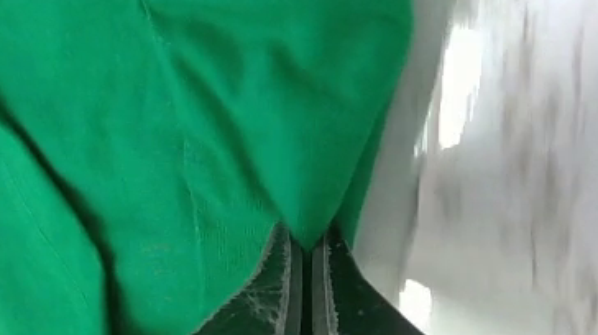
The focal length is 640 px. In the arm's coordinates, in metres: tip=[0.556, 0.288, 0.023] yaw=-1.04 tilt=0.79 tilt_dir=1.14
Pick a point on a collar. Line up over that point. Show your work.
Collar: at (309, 238)
Spot straight below the gripper: (324, 229)
Error right in the picture ≈ 0.007 m (measured parallel to the ground, though from here the point appears left of the landing spot)
Error up in the picture ≈ 0.006 m
Picture right, in the arm's axes = (cos(yaw), sin(yaw)) = (cos(-1.04), sin(-1.04)) = (0.506, -0.862)
Picture up, in the arm's axes = (-sin(yaw), cos(yaw)) = (0.862, 0.506)
Move = error right * picture right + error up * picture up = 0.007 * (0.506, -0.862) + 0.006 * (0.862, 0.506) = (0.009, -0.003) m
Goal = tip + move = (0.556, 0.288) + (0.009, -0.003) = (0.565, 0.285) m
Length of the move = sqrt(0.009^2 + (-0.003)^2) = 0.009 m
Already lined up (within 0.02 m)? 0.009 < 0.02, so yes
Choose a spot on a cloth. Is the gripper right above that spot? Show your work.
Cloth: at (125, 82)
Spot straight below the gripper: (324, 229)
Error right in the picture ≈ -0.055 m
Error up in the picture ≈ 0.032 m
Picture right, in the arm's axes = (cos(yaw), sin(yaw)) = (cos(-1.04), sin(-1.04)) = (0.506, -0.862)
Picture up, in the arm's axes = (-sin(yaw), cos(yaw)) = (0.862, 0.506)
Move = error right * picture right + error up * picture up = -0.055 * (0.506, -0.862) + 0.032 * (0.862, 0.506) = (0.000, 0.064) m
Goal = tip + move = (0.556, 0.288) + (0.000, 0.064) = (0.556, 0.352) m
Length of the move = sqrt(0.000^2 + 0.064^2) = 0.064 m
Lined up (within 0.02 m)? 0.064 >= 0.02, so no
